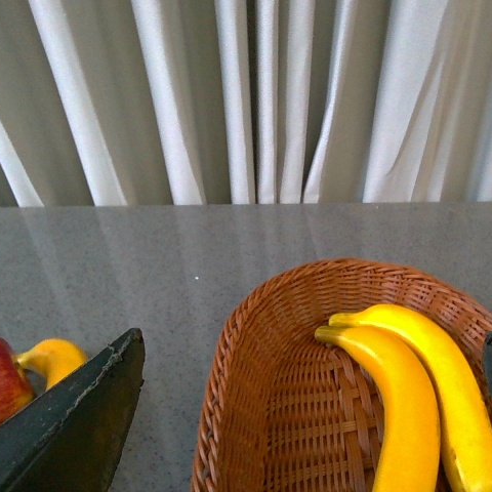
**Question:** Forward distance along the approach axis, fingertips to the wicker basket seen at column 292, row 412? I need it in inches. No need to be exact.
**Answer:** 6 in

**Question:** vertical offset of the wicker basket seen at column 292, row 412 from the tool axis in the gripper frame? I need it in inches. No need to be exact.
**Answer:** down: 8 in

